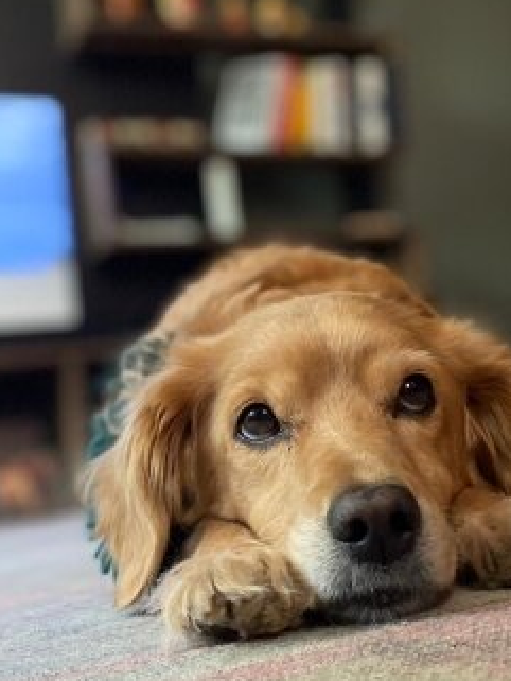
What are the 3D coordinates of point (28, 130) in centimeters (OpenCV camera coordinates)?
(-82, -77, 403)

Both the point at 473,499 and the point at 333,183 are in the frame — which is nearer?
the point at 473,499

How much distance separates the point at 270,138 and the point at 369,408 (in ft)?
10.3

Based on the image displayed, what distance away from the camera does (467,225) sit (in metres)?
5.04

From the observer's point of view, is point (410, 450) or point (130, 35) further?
point (130, 35)

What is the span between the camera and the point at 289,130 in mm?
4264

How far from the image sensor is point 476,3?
5.22 metres

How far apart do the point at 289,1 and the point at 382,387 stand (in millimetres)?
3811

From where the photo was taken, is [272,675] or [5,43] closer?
[272,675]

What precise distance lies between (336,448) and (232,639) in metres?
0.23

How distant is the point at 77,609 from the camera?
135cm

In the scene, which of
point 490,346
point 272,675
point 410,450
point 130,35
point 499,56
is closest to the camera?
point 272,675

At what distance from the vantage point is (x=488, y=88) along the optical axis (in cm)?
519

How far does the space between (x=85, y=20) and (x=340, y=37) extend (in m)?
1.04

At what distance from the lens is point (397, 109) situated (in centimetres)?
434

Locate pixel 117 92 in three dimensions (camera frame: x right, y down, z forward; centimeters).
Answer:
(-54, -98, 435)

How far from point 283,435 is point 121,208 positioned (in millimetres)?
3158

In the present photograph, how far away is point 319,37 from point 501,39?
1308 mm

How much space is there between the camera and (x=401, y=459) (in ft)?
3.74

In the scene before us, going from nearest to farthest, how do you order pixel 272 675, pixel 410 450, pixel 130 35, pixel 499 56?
pixel 272 675 → pixel 410 450 → pixel 130 35 → pixel 499 56

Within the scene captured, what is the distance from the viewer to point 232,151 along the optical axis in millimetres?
4152

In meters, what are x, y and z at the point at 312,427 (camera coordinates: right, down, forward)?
(0.06, 0.10, 1.21)

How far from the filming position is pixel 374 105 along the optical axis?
4311 mm
